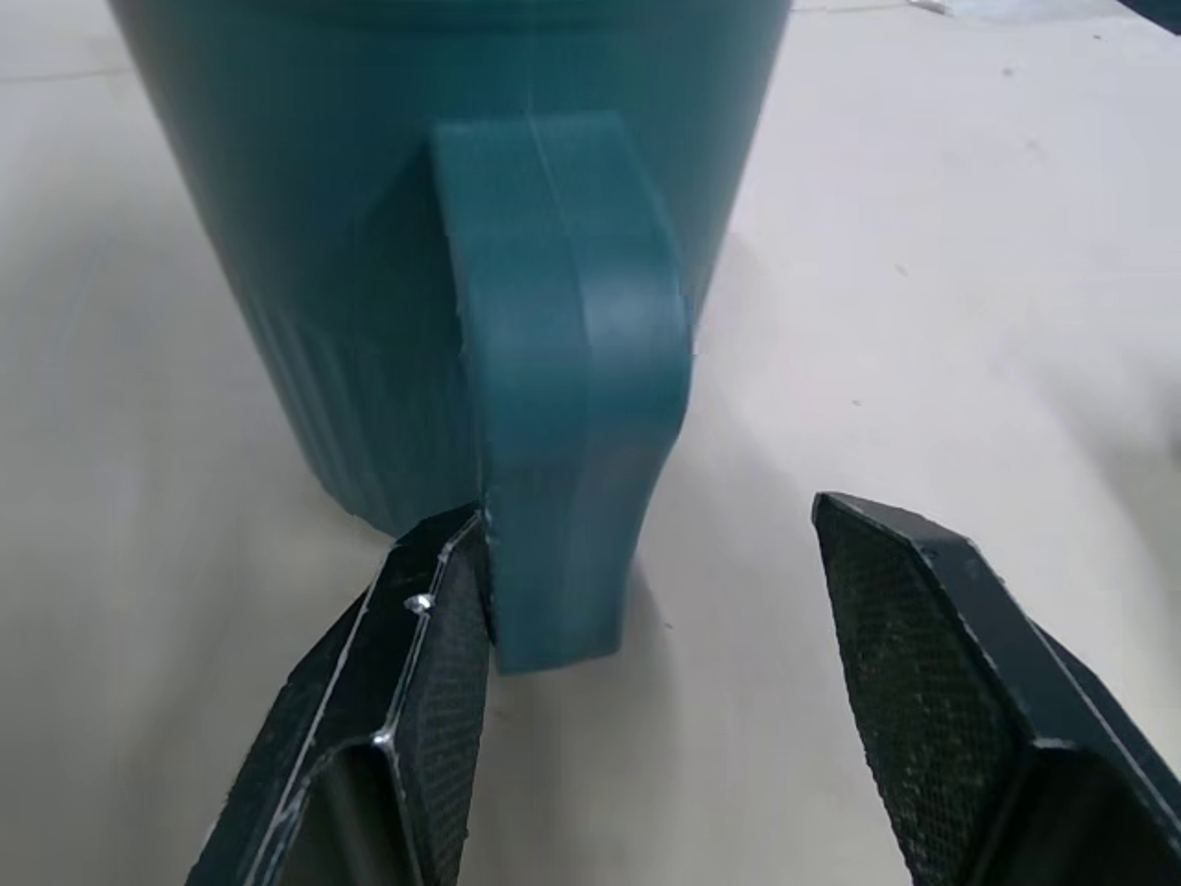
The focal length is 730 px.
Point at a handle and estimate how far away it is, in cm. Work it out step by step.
Pixel: (563, 370)
Edge pixels: (472, 398), (691, 369)
Span in pixels = sqrt((691 - 472)^2 + (398 - 369)^2) = 221 px
Actual span: about 1.9 cm
Distance = focal length * actual span / span in pixels = 730 * 1.9 / 221 = 6.3 cm
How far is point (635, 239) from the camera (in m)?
0.064
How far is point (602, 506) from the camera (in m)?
0.074
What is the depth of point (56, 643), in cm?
10.8
